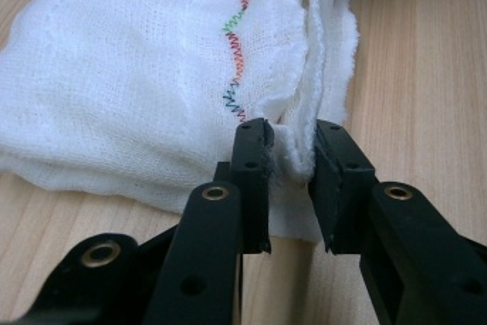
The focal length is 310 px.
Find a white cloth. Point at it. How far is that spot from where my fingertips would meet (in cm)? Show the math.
Where the fingertips would meet: at (294, 160), depth ≈ 11.2 cm
White cloth: at (129, 74), depth ≈ 10.8 cm
Forward = object depth - fingertip depth = 10.8 - 11.2 = -0.4 cm
Right of the fingertips ≈ -5.8 cm
Down from the fingertips ≈ -3.0 cm
Total distance = √(forward² + right² + down²) = √((-0.4)² + (-5.8)² + (-3.0)²) = 6.5 cm
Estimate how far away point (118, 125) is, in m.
0.102
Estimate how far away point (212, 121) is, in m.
0.101
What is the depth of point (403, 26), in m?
0.158
